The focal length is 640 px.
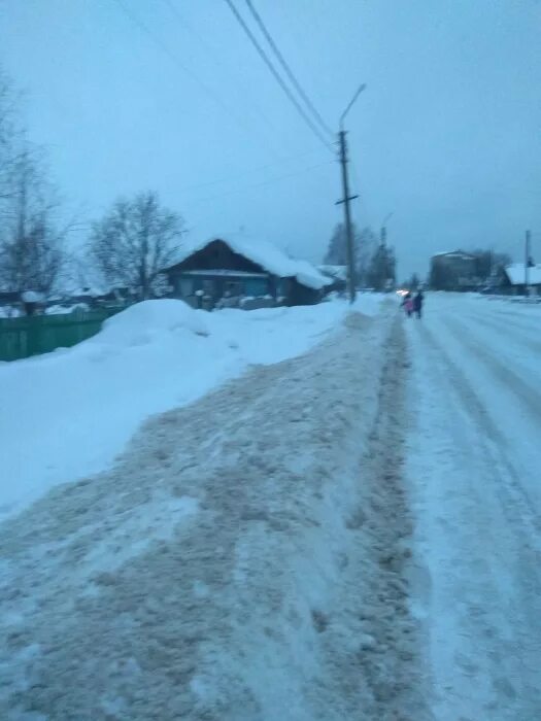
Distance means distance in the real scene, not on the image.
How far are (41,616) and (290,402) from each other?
250 inches

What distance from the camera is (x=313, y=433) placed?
8.13 meters

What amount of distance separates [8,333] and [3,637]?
13.5 m

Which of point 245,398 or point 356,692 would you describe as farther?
point 245,398

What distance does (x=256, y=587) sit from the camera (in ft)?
14.5

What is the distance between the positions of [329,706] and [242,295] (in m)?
45.0

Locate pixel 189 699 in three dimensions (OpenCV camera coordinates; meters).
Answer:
(-0.42, 1.77, 3.35)

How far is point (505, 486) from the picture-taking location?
6.63 meters

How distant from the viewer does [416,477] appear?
7148 millimetres

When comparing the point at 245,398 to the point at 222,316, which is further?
the point at 222,316

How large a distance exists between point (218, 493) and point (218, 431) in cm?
313

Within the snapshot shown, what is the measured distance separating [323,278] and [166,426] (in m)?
50.3

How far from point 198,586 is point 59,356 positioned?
9877mm

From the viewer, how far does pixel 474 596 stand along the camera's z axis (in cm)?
454

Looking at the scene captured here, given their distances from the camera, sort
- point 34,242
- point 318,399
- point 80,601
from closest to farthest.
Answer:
point 80,601 < point 318,399 < point 34,242

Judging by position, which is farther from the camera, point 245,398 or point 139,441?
point 245,398

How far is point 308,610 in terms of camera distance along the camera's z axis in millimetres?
4363

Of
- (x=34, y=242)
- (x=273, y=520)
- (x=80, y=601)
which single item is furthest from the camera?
(x=34, y=242)

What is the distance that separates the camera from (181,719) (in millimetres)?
3229

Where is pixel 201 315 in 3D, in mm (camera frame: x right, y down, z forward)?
(-2366, -1536, 22047)

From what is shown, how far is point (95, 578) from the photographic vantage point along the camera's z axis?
15.6ft

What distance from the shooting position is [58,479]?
26.0 ft

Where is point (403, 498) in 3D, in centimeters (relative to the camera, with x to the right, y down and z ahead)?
(135, 140, 654)
